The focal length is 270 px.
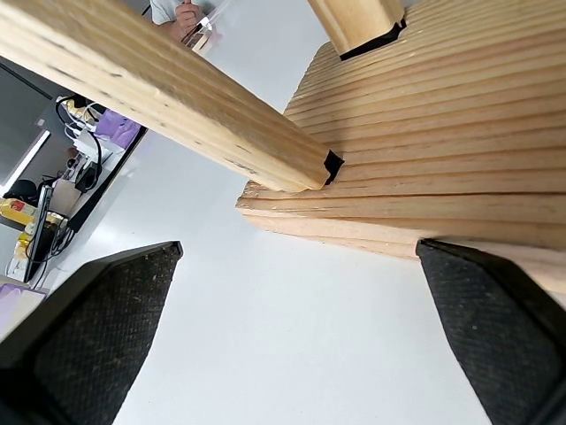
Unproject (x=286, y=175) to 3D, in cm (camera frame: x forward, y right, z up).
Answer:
(12.2, -0.2, 2.5)

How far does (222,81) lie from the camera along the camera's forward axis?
9.4 cm

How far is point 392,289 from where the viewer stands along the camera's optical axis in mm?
111

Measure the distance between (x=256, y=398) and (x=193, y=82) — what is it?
133mm

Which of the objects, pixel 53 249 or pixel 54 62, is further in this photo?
pixel 53 249

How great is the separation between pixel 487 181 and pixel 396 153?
0.037 metres

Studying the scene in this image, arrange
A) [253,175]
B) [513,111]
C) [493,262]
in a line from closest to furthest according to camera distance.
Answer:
[493,262] → [513,111] → [253,175]

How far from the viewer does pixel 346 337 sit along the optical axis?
113 millimetres

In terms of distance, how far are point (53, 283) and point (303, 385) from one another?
1.812 ft

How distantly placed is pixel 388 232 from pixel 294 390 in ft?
0.259

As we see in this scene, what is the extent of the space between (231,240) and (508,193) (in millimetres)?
164

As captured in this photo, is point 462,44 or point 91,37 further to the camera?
point 462,44

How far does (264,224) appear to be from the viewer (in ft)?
0.567

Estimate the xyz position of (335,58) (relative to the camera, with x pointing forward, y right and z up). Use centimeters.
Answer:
(18.8, 3.1, 12.0)

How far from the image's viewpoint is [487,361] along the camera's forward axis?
0.210 ft

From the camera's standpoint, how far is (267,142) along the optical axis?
0.352 feet

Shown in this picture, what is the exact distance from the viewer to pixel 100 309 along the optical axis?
0.060 meters

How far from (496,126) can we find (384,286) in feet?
0.234

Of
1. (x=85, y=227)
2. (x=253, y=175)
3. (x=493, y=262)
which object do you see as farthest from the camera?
(x=85, y=227)

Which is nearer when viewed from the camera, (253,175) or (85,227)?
(253,175)

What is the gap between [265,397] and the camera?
123 millimetres

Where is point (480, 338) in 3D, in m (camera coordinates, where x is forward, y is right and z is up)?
(0.066, 0.047, -0.027)

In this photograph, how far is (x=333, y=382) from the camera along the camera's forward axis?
10.8 centimetres
